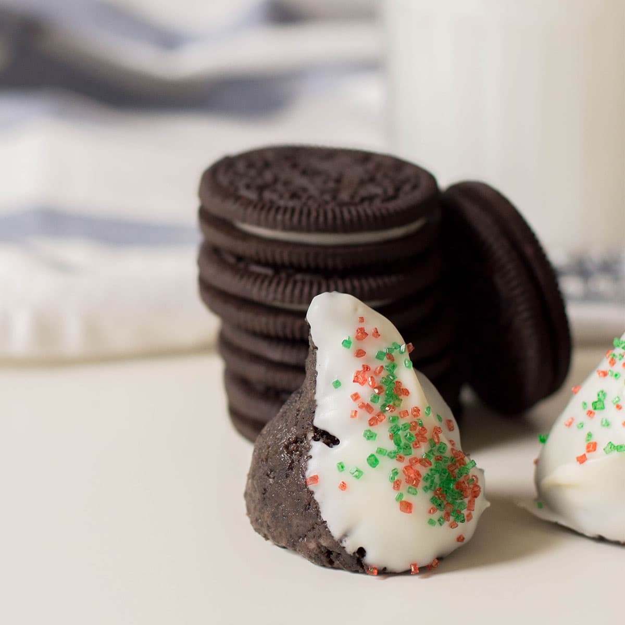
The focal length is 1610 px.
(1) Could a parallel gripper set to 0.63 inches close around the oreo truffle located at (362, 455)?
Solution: no
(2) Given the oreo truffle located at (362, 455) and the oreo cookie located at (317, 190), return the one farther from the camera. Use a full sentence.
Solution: In this photo, of the oreo truffle located at (362, 455) and the oreo cookie located at (317, 190), the more distant one is the oreo cookie.
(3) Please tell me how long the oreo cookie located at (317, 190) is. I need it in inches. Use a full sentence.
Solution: Judging from the image, the oreo cookie located at (317, 190) is about 1.8 inches long.
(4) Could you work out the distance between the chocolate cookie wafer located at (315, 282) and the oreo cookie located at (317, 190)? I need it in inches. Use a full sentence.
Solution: The distance from the chocolate cookie wafer located at (315, 282) to the oreo cookie located at (317, 190) is 0.8 inches.
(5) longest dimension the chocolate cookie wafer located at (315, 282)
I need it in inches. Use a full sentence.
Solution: Based on the photo, the length of the chocolate cookie wafer located at (315, 282) is estimated at 1.7 inches.
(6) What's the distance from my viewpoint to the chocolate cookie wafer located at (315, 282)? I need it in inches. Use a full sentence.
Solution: The chocolate cookie wafer located at (315, 282) is at a depth of 11.7 inches.
